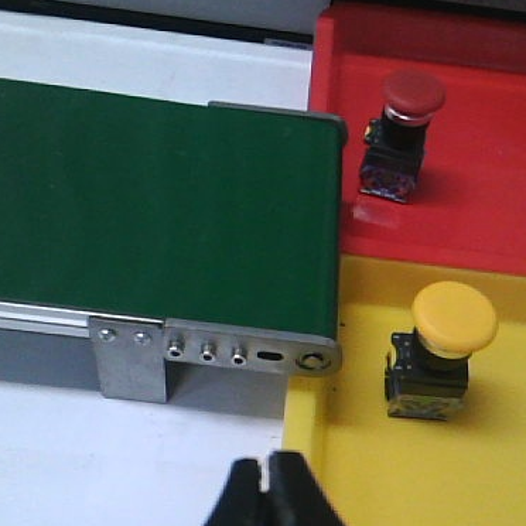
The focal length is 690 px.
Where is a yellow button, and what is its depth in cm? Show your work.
Location: (456, 321)
Endpoints: (437, 283), (472, 352)
Size in the image = √((472 - 437)² + (352 - 283)²) = 77 px
Actual size ≈ 3.6 cm
Depth = focal length × actual size / size in the image = 690 × 3.6 / 77 = 32.3 cm
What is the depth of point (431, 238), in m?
0.44
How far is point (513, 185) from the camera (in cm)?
47.3
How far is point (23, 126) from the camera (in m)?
0.37
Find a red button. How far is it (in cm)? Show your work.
Location: (415, 95)
Endpoints: (383, 94), (444, 94)
Size in the image = 444 - 383 = 61 px
Actual size ≈ 3.5 cm
Depth = focal length × actual size / size in the image = 690 × 3.5 / 61 = 39.6 cm
